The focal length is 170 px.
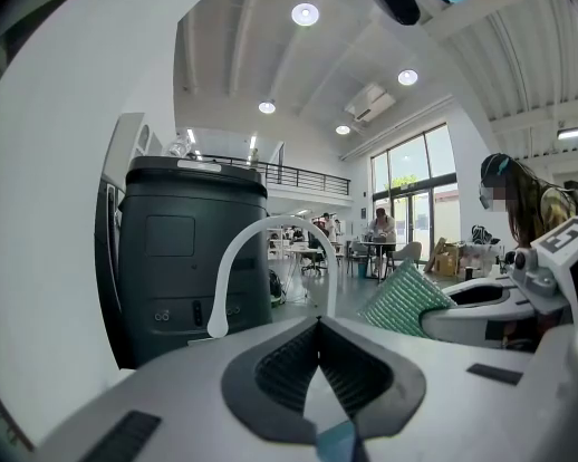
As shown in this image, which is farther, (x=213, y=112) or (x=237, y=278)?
(x=213, y=112)

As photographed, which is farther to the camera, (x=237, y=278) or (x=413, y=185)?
(x=413, y=185)

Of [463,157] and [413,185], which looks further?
[413,185]

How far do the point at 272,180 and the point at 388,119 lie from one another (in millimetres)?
4217

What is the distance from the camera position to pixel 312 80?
3.729m

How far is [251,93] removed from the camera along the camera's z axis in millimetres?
4317

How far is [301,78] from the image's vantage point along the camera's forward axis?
3703mm

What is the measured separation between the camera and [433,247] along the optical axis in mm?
3468

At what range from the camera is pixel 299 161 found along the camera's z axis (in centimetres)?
580.6

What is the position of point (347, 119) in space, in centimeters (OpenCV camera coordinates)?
(191.2, -388.0, 497.2)

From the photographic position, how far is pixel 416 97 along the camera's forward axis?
293.8 centimetres

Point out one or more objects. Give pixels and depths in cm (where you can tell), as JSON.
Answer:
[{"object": "plate", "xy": [335, 454]}, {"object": "dark bin", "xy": [189, 253], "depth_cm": 50.1}, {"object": "scrubber", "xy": [401, 298], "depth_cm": 13.2}]

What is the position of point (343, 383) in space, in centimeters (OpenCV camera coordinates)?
(2.7, 8.5, 7.0)

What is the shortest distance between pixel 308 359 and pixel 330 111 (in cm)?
623.5

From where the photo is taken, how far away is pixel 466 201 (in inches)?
94.59

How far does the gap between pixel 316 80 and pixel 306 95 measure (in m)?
0.599

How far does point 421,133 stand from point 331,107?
2853 mm

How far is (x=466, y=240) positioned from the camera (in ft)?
7.896
